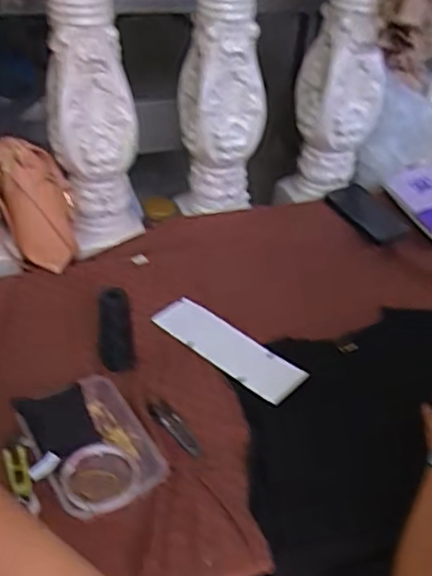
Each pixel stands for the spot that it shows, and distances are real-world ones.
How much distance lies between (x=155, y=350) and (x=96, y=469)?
0.679ft

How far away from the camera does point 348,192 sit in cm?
111.5

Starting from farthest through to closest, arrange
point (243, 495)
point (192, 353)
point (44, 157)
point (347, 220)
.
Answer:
point (347, 220) > point (44, 157) > point (192, 353) > point (243, 495)

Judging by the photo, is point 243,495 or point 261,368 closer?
point 243,495

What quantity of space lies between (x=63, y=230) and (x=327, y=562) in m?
0.597

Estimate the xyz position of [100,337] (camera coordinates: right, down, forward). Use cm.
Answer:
(-15.1, 7.1, 81.4)

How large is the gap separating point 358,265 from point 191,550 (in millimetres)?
552

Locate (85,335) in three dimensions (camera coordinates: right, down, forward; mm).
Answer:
(-173, 69, 823)

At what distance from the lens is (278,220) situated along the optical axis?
1044 millimetres

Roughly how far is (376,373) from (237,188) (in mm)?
409

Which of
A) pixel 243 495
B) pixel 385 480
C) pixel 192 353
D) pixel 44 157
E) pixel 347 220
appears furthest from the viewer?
pixel 347 220

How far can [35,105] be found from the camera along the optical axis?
1.532 m

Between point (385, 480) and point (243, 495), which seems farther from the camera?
point (385, 480)

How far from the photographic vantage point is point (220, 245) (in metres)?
1.014

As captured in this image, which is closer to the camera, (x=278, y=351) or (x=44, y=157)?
(x=278, y=351)

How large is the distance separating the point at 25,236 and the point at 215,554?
55.4 centimetres

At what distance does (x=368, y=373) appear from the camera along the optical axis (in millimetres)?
807

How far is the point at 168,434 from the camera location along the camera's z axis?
716mm

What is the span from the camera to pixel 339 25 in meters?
0.971

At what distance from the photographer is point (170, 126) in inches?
49.61

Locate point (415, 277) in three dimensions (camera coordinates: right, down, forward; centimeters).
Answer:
(31.4, -1.0, 96.4)

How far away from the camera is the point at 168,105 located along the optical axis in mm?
1266

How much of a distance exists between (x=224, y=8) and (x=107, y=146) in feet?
0.771
